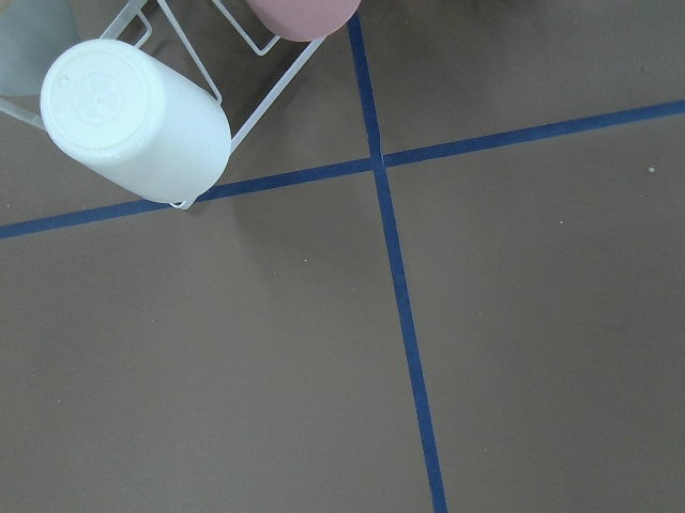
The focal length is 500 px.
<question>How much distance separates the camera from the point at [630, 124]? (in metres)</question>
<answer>About 0.367m</answer>
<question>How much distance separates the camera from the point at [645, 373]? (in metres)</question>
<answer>About 0.367m</answer>
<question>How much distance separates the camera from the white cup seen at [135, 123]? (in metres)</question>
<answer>About 0.219m</answer>
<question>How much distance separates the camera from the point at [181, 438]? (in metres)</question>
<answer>About 0.382m</answer>
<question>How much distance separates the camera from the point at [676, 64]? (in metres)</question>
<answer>About 0.366m</answer>
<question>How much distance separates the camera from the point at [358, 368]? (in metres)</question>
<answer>About 0.377m</answer>
